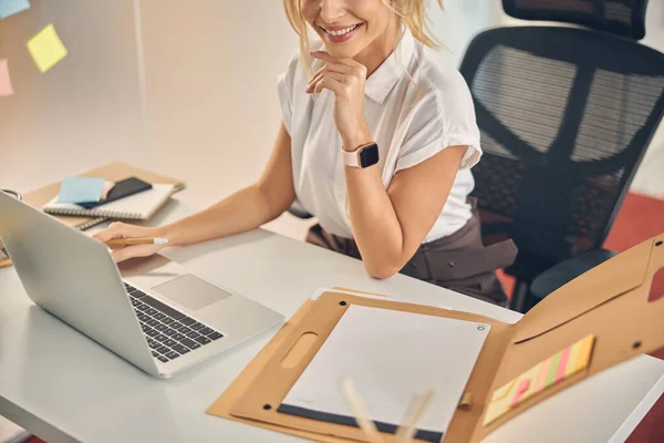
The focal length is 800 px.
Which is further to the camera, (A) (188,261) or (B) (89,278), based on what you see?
(A) (188,261)

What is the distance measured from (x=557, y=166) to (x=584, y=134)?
0.28 feet

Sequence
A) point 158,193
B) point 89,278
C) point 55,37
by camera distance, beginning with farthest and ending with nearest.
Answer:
point 55,37, point 158,193, point 89,278

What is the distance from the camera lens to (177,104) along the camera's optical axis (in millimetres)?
2764

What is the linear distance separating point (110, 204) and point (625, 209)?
208cm

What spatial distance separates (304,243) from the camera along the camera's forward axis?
1477 mm

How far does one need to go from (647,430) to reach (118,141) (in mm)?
1836

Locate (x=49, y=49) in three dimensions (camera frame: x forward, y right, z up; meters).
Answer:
(2.34, -0.83, 0.51)

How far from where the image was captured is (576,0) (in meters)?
1.60

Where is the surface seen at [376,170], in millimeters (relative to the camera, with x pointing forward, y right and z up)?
(1339, 75, 87)

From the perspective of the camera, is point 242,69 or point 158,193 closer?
point 158,193

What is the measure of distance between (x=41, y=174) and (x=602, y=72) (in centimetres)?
167

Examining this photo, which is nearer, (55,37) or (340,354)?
(340,354)

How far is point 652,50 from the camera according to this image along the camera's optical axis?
1554 millimetres

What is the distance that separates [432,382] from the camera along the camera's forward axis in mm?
1015

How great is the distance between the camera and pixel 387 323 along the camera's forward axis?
1.15 meters

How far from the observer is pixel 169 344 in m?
1.11

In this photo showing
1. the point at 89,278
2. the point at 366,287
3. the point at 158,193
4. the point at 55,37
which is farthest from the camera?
the point at 55,37

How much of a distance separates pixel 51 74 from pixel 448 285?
1470 millimetres

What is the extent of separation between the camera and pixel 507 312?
4.02ft

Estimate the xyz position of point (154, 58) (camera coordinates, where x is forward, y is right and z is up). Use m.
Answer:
(2.67, -0.60, 0.55)

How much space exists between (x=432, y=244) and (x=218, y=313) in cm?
52

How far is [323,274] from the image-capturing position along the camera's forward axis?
1.35 m
